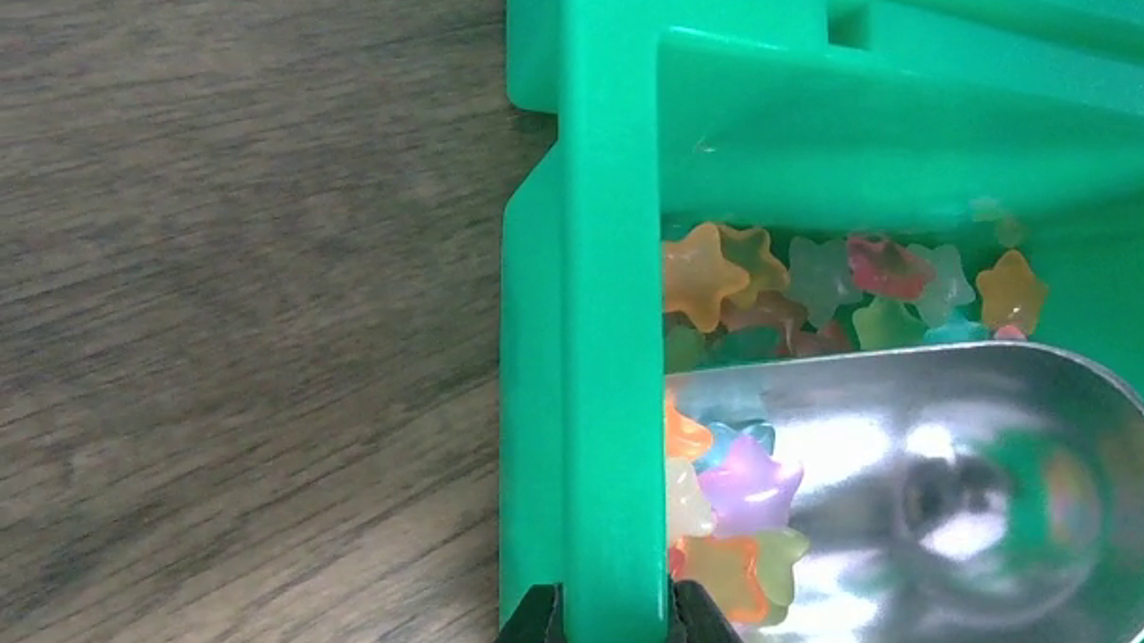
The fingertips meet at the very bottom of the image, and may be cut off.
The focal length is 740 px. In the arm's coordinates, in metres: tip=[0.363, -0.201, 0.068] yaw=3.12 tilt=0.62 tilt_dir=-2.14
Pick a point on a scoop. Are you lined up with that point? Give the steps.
Scoop: pixel (997, 509)
Spot straight below the gripper: (617, 626)
Gap right in the image ≈ 0.081 m
Gap up in the image ≈ 0.009 m
Image right, in the arm's axes = (cos(yaw), sin(yaw)) = (cos(3.12), sin(3.12)) = (-1.000, 0.022)
Image up, in the arm's axes = (-sin(yaw), cos(yaw)) = (-0.022, -1.000)
Move = gap right · image right + gap up · image up = 0.081 · (-1.000, 0.022) + 0.009 · (-0.022, -1.000) = (-0.081, -0.007) m
New position = tip + move = (0.363, -0.201) + (-0.081, -0.007) = (0.282, -0.208) m
Distance to move = √((-0.081)² + (-0.007)²) = 0.081 m
Lined up (within 0.02 m)? 0.081 ≥ 0.02, so no
